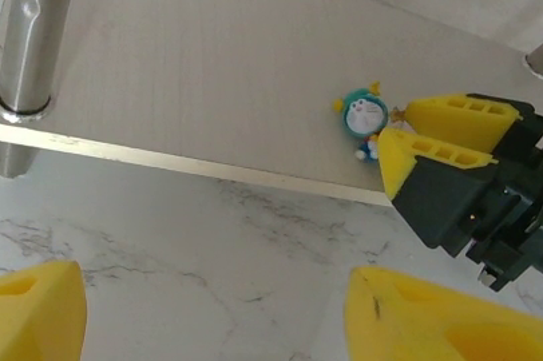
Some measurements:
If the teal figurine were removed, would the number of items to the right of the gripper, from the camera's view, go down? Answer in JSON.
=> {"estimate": "yes"}
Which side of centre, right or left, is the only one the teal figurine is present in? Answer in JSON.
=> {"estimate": "right"}
